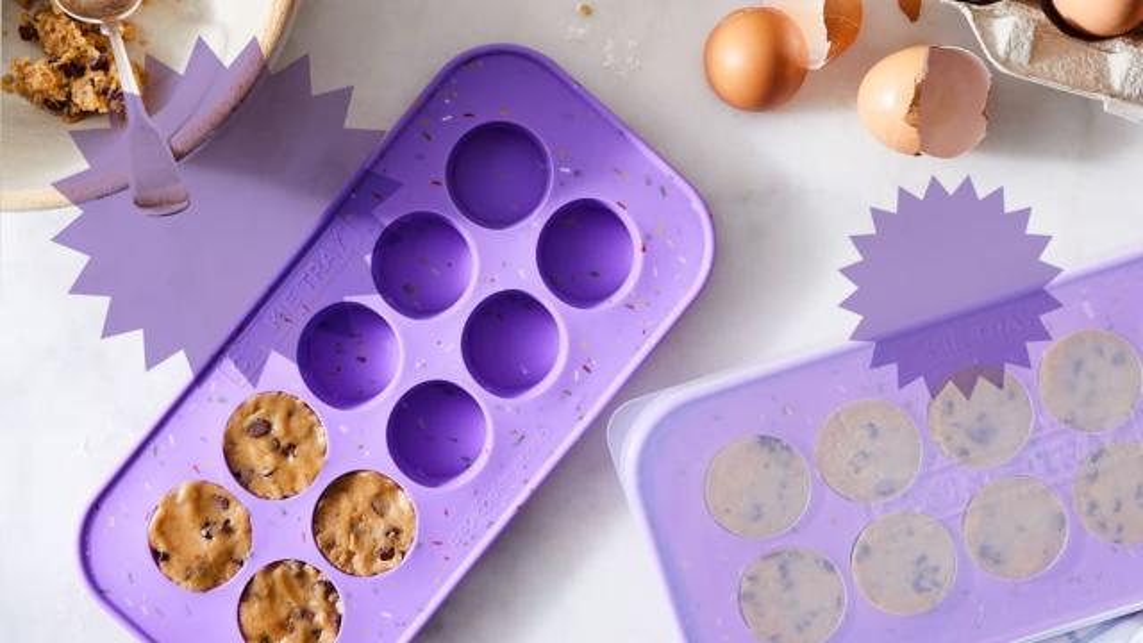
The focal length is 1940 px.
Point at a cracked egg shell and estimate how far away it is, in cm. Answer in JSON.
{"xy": [927, 100], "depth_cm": 78.3}
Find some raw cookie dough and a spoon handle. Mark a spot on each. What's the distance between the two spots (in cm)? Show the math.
Raw cookie dough: at (274, 445), depth ≈ 83.0 cm
Spoon handle: at (145, 143), depth ≈ 76.2 cm
Offset in the image plane ≈ 12.9 cm
Depth offset = 83.0 - 76.2 = 6.8 cm
Straight-line distance = √(offset in the image plane² + depth offset²) = √(12.9² + 6.8²) = 14.6 cm
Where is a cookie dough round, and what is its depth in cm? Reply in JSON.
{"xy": [199, 534], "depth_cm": 82.9}
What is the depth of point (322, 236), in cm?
82.5
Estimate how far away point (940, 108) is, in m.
0.788
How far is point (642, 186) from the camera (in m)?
0.823
